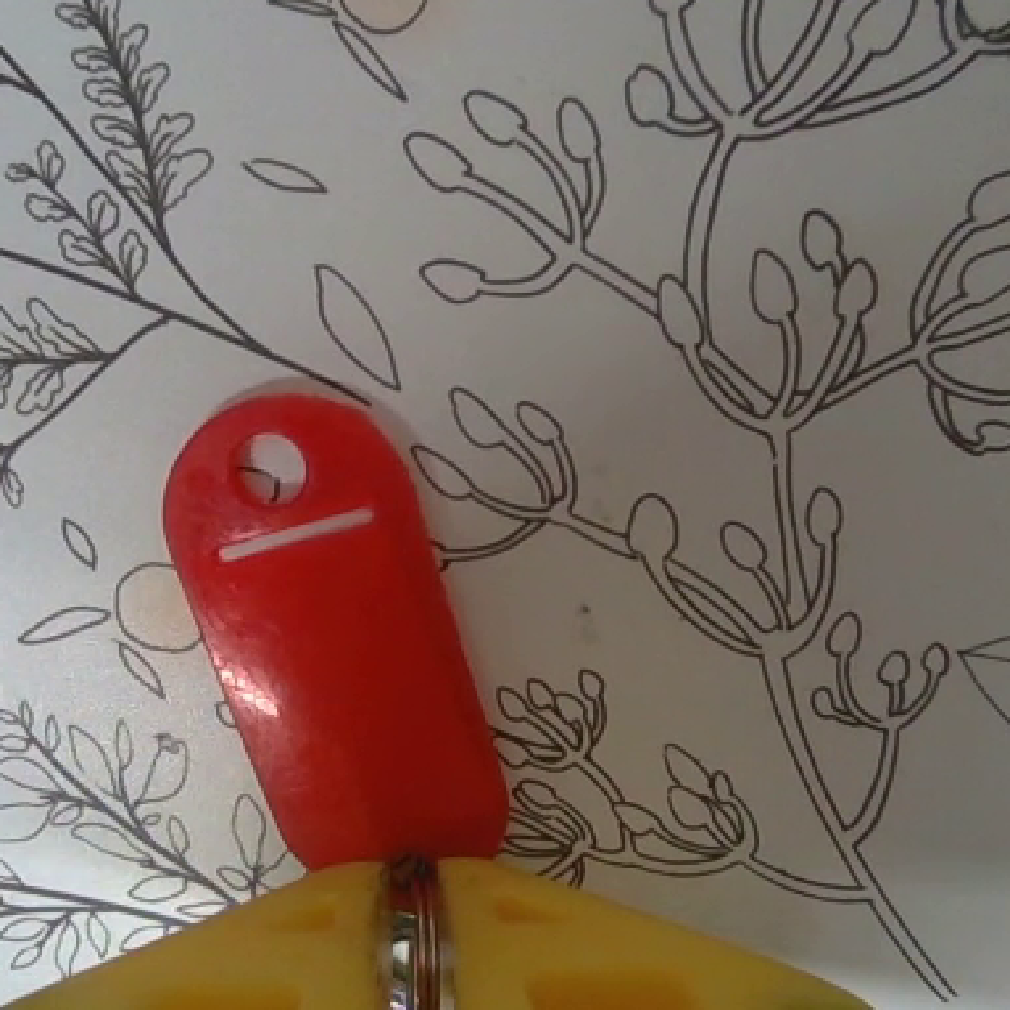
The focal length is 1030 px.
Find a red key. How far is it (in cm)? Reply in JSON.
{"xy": [328, 647], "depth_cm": 9.0}
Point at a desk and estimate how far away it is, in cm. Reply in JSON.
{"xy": [919, 199], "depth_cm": 7.6}
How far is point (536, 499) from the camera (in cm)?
8.6
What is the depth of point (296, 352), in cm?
8.5
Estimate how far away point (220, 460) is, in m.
0.088
